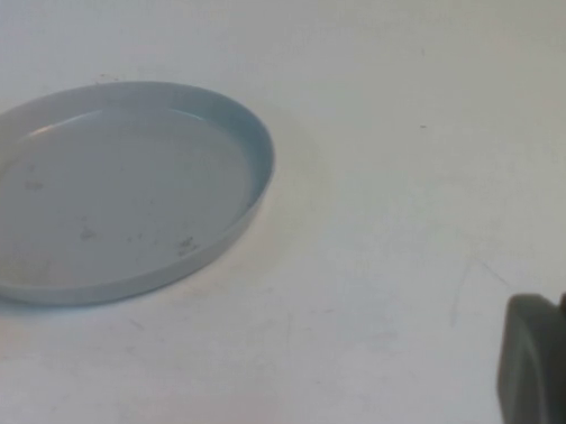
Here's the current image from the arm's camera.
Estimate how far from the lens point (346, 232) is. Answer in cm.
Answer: It's roughly 33.7 centimeters from the lens.
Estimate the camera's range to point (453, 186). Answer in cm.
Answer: I'd say 36.0 centimeters.
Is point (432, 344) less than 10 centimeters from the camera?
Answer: nope
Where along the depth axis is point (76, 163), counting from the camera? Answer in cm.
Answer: It's roughly 38.5 centimeters from the lens.
